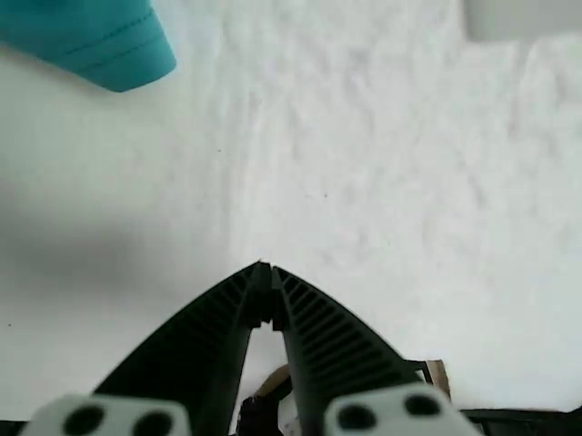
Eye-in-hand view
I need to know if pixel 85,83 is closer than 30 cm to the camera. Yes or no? yes
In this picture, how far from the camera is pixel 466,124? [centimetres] about 18.1 cm
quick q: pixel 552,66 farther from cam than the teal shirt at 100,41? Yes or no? yes
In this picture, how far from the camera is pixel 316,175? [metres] about 0.190 m
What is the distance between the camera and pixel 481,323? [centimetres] about 24.5 cm
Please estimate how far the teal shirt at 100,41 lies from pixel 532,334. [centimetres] about 27.2 cm
